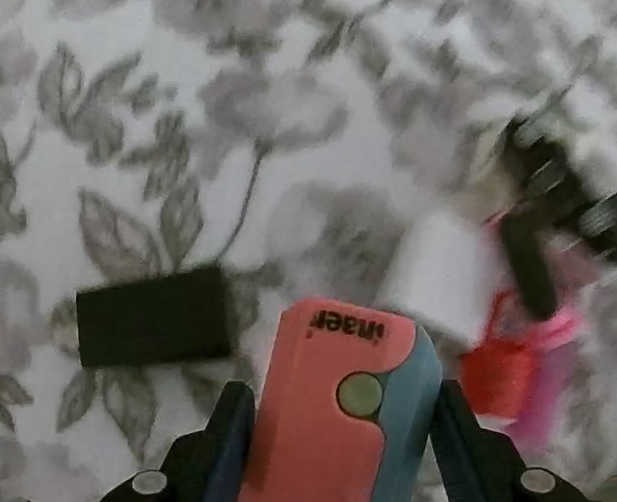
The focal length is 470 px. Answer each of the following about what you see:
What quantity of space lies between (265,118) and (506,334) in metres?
0.139

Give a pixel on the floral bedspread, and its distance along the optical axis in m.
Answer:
[32,130], 0.194 m

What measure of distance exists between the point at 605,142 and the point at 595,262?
0.362 feet

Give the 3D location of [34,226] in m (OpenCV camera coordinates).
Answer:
(-0.120, -0.012, 0.181)

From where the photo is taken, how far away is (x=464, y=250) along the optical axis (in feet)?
0.568

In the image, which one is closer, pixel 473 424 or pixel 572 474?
pixel 473 424

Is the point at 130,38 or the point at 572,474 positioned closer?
the point at 572,474

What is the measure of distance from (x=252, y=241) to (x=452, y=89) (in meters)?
0.130

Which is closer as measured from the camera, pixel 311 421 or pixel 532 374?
pixel 311 421

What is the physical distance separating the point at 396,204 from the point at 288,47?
0.321 feet

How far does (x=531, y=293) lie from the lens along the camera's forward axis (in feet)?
0.496

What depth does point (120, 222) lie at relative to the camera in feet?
0.613

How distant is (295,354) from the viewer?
4.17 inches

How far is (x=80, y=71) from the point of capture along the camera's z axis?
206 millimetres

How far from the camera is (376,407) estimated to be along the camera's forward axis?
0.101 metres

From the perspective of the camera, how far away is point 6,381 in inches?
6.32

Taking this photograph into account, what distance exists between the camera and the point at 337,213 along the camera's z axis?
20.0 cm

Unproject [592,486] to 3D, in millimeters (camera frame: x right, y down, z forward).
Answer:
(134, 111, 175)
